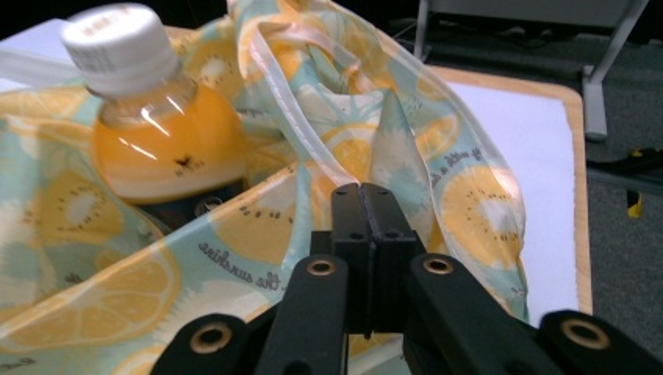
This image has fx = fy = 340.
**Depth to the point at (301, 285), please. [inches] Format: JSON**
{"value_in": 2.6}

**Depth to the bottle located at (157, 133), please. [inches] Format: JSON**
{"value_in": 4.8}

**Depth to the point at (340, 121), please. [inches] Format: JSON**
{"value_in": 6.8}

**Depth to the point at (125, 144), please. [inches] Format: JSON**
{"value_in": 4.8}

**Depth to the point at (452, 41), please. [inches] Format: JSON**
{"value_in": 70.9}

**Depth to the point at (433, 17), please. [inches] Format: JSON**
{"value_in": 72.1}

